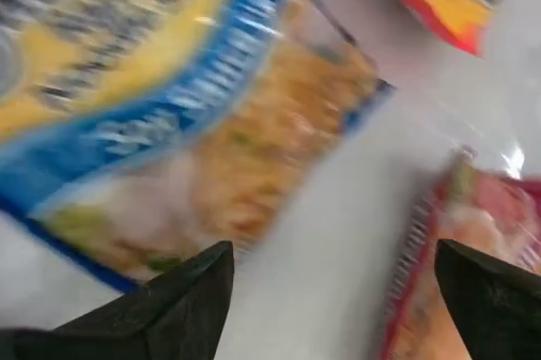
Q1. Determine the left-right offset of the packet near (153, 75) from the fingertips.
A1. For the packet near (153, 75): 5.5 centimeters to the left.

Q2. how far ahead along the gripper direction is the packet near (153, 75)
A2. 1.1 centimeters ahead.

